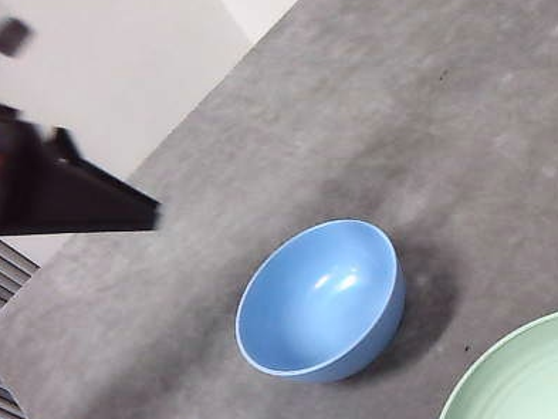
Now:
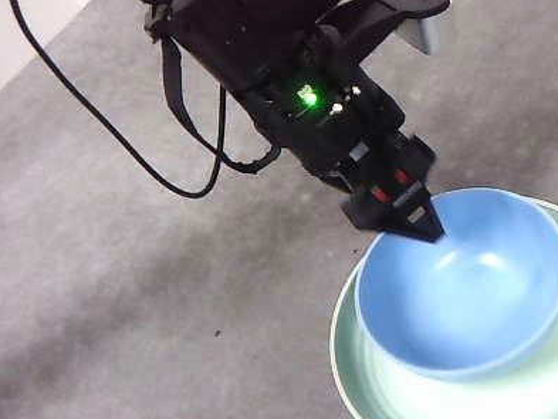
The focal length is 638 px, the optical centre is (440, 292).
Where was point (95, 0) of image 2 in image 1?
[251, 55]
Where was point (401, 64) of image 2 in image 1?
[536, 133]
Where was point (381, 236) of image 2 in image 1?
hidden
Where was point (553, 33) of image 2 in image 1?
out of view
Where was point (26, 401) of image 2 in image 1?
out of view
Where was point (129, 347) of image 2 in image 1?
out of view
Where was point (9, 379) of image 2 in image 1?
out of view
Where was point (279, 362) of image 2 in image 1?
out of view
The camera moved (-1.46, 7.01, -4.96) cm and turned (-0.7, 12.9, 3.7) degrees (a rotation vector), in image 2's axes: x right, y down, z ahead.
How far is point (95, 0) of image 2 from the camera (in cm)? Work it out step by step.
Same point in image 1: (251, 55)
Lens distortion: small
Corrected for the turn = (251, 55) rotated by (0.7, -12.9, -3.7) degrees = (61, 40)
Shift in y = 40 - 0 = 40 px
Pixels from centre = 40 - 292 = -252 px
Depth = (focal length * move down - pixels from centre * move ahead) / shift = (638 * 7.01 - (-252) * (-4.96)) / 40 = (4472.38 - 1249.92) / 40 = 3222.46 / 40 = 80.6 cm
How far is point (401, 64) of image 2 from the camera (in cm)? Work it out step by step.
Same point in image 1: (536, 133)
Lens distortion: small
Corrected for the turn = (536, 133) rotated by (0.7, -12.9, -3.7) degrees = (381, 125)
Shift in y = 125 - 64 = 61 px
Pixels from centre = 125 - 292 = -167 px
Depth = (focal length * move down - pixels from centre * move ahead) / shift = (638 * 7.01 - (-167) * (-4.96)) / 61 = (4472.38 - 828.32) / 61 = 3644.06 / 61 = 59.7 cm
